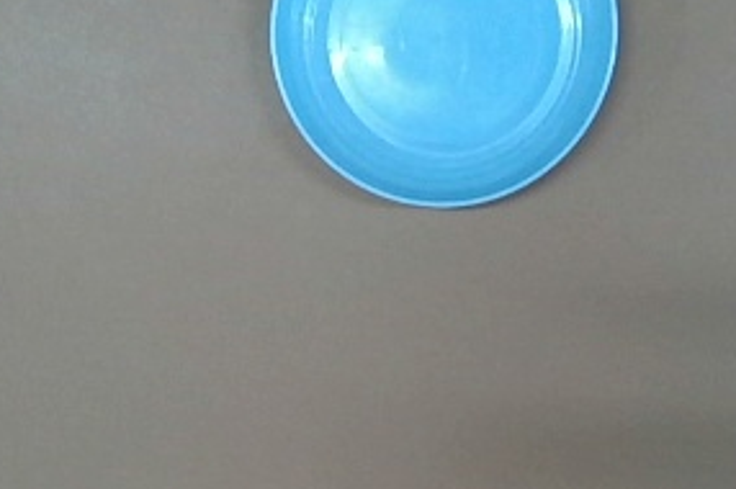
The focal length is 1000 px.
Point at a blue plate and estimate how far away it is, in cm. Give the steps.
Position in the image: (443, 16)
Edge pixels: (271, 30), (616, 30)
Size in the image = 616 - 271 = 345 px
Physical size ≈ 19.9 cm
Depth = focal length * physical size / size in the image = 1000 * 19.9 / 345 = 57.7 cm
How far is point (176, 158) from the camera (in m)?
0.616
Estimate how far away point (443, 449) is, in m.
0.636
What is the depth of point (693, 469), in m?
0.631
